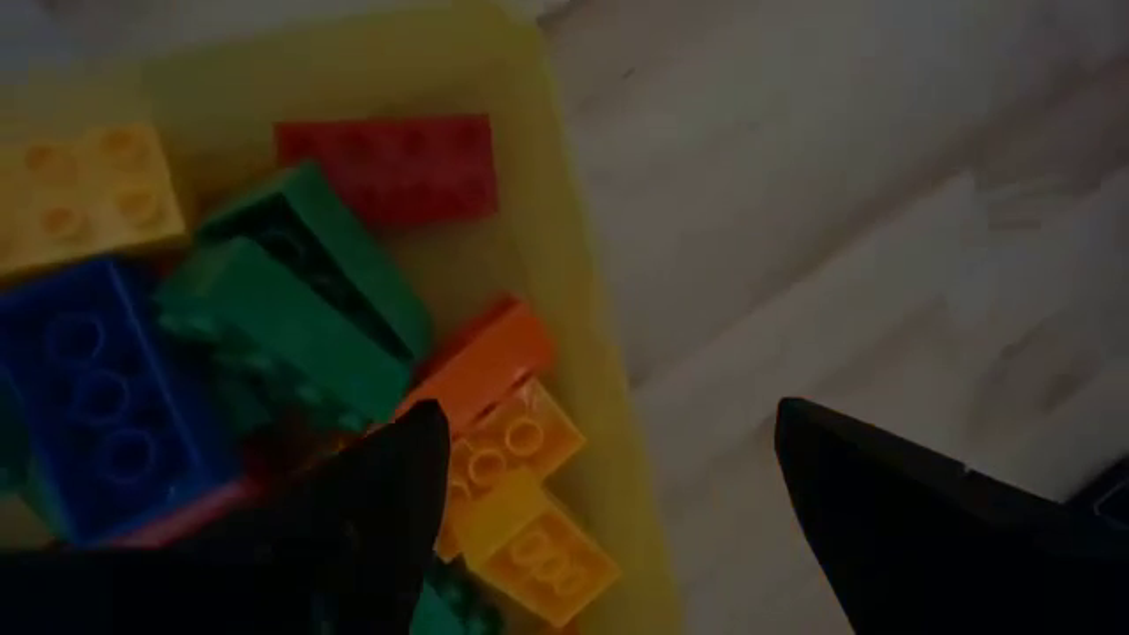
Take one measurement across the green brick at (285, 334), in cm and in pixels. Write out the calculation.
Actual size ≈ 2.7 cm
Edge pixels: (258, 378), (313, 291)
Size in pixels = √((313 - 258)² + (378 - 291)²) = 103 px
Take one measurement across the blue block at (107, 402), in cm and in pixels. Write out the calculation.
Actual size ≈ 6.1 cm
Edge pixels: (47, 277), (161, 514)
Size in pixels = √((161 - 47)² + (514 - 277)²) = 263 px
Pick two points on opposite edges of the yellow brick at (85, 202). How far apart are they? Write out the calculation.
Actual size ≈ 2.6 cm
Edge pixels: (73, 140), (96, 252)
Size in pixels = √((96 - 73)² + (252 - 140)²) = 114 px
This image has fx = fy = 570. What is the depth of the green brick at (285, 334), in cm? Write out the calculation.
Distance from the camera = focal length × actual size / size in pixels = 570 × 2.7 / 103 = 14.9 cm
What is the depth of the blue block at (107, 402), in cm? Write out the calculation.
Distance from the camera = focal length × actual size / size in pixels = 570 × 6.1 / 263 = 13.2 cm
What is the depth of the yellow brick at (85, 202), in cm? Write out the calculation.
Distance from the camera = focal length × actual size / size in pixels = 570 × 2.6 / 114 = 13.0 cm
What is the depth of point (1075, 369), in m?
0.299
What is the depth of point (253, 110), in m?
0.182
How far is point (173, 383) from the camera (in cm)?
13.6
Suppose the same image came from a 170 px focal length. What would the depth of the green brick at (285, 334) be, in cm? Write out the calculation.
Distance from the camera = focal length × actual size / size in pixels = 170 × 2.7 / 103 = 4.5 cm
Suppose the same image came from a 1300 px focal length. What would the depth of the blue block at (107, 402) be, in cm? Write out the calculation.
Distance from the camera = focal length × actual size / size in pixels = 1300 × 6.1 / 263 = 30.2 cm
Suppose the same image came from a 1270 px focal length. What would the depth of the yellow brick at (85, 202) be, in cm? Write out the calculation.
Distance from the camera = focal length × actual size / size in pixels = 1270 × 2.6 / 114 = 29.0 cm
